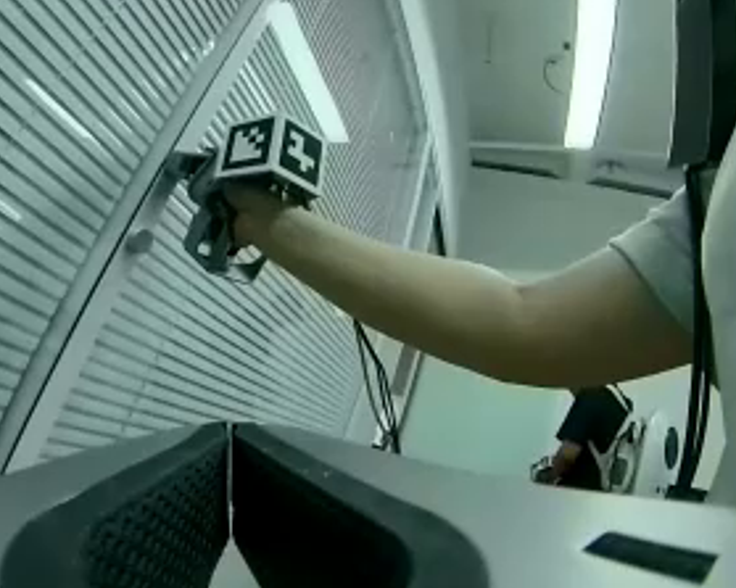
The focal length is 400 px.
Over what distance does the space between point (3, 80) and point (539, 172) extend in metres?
3.838

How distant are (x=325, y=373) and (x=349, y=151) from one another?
610 mm

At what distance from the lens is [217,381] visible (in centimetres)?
66.8

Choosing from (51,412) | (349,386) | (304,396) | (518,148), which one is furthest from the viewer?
(518,148)

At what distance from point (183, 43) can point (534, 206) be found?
3.357 m

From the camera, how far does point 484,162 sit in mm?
3528

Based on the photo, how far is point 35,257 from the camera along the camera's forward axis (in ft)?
1.060

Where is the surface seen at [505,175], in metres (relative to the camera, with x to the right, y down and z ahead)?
(1.223, -0.990, 3.492)

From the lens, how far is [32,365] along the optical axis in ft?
1.116

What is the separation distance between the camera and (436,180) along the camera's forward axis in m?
2.066

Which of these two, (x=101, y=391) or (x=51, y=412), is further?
(x=101, y=391)

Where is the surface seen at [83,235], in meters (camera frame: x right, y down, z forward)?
(-0.324, -0.062, 0.376)

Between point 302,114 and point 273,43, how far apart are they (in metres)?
0.167

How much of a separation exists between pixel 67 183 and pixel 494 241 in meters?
3.211

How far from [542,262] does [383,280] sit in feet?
10.227

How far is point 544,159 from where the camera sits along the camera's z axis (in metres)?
3.342

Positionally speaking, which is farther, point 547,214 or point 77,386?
point 547,214

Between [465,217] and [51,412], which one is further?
[465,217]

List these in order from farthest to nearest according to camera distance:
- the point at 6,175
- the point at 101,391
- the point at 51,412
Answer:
the point at 101,391 → the point at 51,412 → the point at 6,175

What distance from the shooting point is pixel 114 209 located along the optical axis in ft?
1.348

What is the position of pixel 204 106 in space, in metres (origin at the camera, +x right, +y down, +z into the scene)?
(-0.219, -0.266, 0.487)

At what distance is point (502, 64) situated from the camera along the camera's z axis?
2.488m

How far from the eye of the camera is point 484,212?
3359mm
